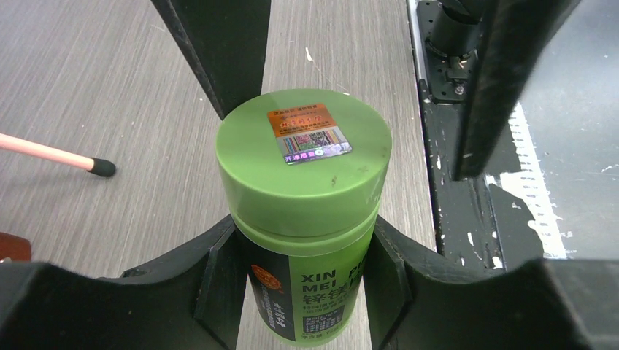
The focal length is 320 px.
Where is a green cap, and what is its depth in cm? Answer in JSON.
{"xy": [310, 198], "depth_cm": 7.4}
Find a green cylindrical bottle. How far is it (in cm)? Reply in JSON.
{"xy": [304, 146], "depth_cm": 8.6}
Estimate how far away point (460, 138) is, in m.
0.066
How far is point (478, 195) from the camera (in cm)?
35.8
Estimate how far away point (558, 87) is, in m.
0.427
